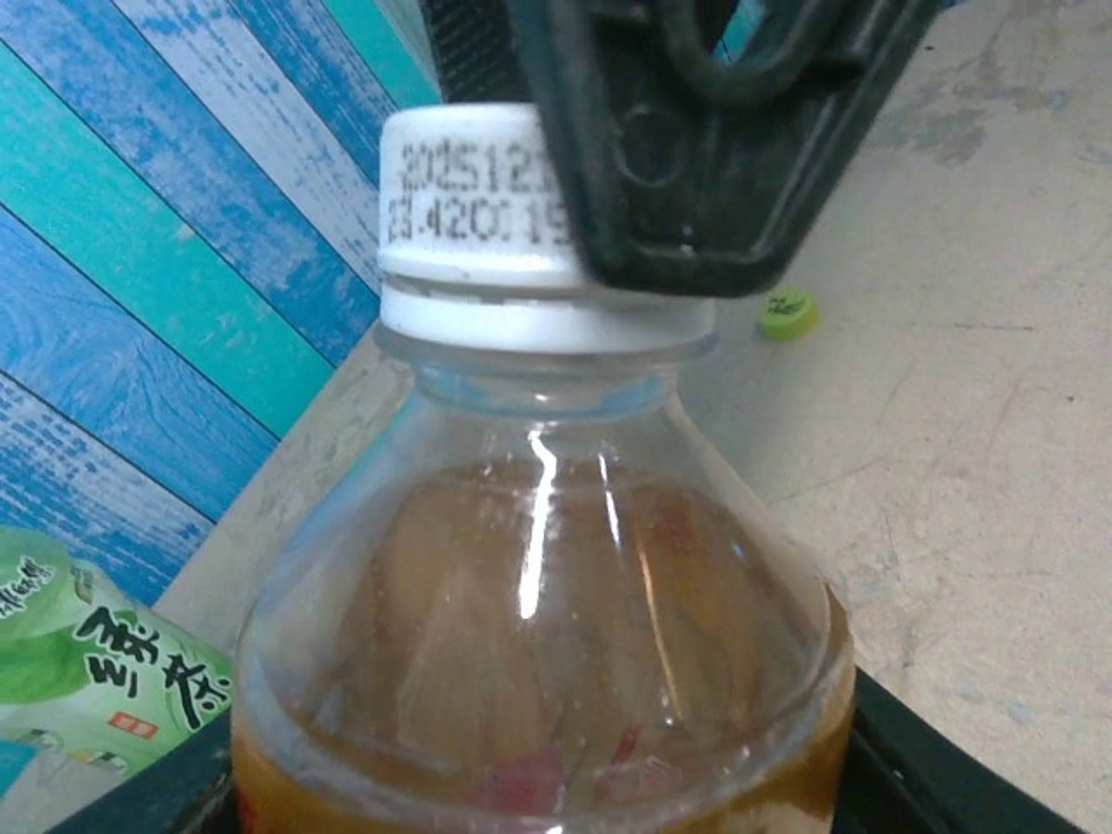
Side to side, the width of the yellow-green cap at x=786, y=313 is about three centimetres.
